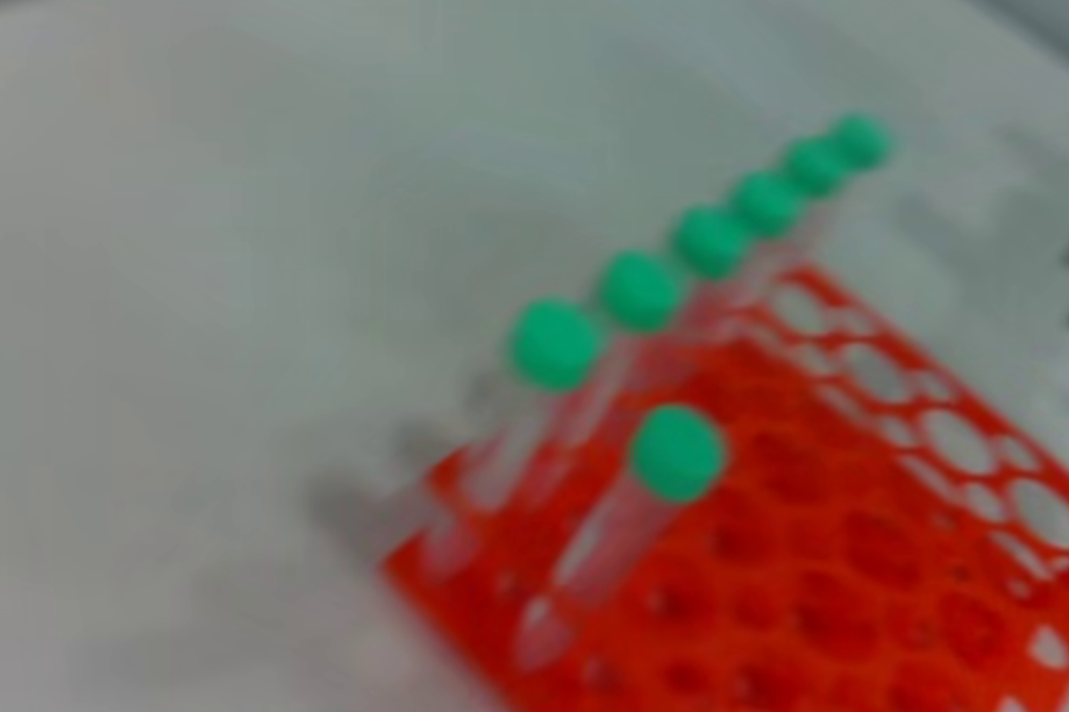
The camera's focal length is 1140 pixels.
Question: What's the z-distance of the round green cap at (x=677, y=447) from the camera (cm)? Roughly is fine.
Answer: 26 cm

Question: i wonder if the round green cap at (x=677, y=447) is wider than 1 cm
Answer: yes

